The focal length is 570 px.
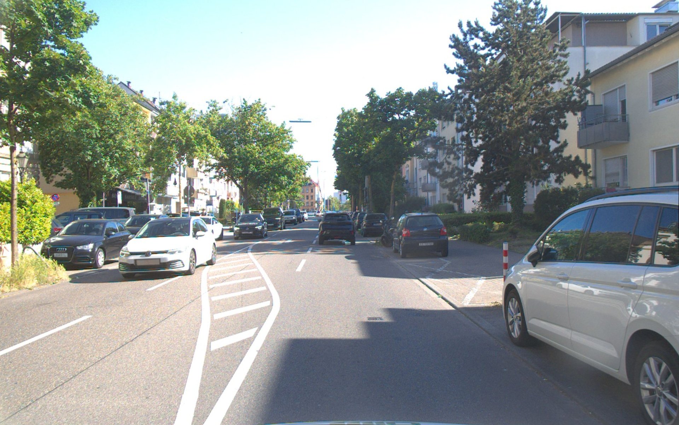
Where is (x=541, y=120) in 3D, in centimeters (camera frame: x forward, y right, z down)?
(2548, 876, -377)

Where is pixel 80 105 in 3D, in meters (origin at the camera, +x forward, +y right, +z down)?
(13.76, -6.37, -2.38)

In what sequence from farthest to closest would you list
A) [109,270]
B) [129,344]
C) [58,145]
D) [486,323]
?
1. [58,145]
2. [109,270]
3. [486,323]
4. [129,344]

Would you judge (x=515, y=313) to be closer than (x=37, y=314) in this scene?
Yes

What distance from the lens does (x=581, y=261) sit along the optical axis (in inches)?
202

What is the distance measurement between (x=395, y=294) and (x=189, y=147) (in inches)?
868

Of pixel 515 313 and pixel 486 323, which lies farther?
pixel 486 323

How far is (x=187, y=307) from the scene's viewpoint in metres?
9.19

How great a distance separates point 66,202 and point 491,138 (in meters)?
35.0

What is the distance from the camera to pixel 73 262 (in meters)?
16.7

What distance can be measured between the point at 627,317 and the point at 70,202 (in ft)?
160

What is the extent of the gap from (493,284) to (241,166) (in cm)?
4249

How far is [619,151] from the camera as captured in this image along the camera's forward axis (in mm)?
27181

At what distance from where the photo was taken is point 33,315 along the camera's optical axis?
9.19 meters

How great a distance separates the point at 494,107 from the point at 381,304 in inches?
705

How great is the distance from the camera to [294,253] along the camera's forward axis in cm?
2114

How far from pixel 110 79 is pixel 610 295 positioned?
43974mm

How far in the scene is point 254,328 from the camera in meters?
7.55

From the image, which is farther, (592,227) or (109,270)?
(109,270)

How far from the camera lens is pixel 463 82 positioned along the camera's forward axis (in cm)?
2483

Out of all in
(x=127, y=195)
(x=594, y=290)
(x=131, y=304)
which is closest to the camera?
(x=594, y=290)

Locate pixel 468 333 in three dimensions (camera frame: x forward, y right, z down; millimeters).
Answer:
(7402, 1595, 1538)

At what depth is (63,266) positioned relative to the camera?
14746mm
